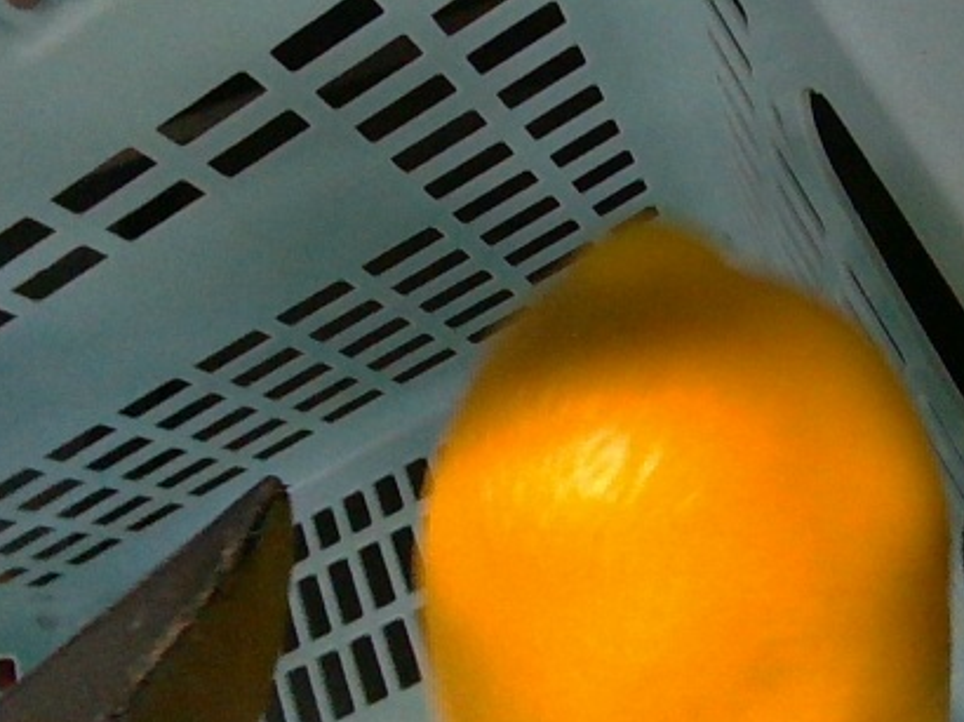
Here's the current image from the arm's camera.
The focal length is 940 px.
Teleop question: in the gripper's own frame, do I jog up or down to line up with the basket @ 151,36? Up.
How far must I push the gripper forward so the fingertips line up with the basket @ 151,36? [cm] ~10.5 cm.
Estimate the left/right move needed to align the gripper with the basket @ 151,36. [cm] Left 8.5 cm.
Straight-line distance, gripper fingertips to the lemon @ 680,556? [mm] ~8 mm.
